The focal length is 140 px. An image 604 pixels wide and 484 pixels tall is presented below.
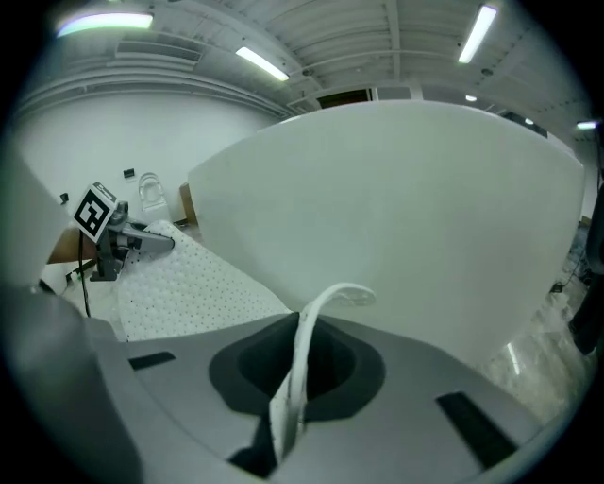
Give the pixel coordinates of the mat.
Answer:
(188,283)

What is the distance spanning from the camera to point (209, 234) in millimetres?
675

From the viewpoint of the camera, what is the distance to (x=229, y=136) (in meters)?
2.58

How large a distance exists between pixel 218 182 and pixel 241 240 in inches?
9.28

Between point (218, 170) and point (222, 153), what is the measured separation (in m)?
0.07

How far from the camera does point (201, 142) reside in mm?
2099

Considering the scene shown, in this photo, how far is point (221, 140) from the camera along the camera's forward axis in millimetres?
2442

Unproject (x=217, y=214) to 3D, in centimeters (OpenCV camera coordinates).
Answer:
(-37.0, -11.8, 54.2)

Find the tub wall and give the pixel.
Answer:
(397, 218)

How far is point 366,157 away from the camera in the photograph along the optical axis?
0.22 meters

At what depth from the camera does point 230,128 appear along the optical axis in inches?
99.23

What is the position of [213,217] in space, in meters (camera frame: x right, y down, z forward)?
(-0.411, -0.108, 0.573)

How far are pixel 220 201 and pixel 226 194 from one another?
60 mm

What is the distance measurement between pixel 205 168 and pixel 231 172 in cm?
21.0

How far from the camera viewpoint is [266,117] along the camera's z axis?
10.733 ft

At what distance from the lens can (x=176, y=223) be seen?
2072 mm
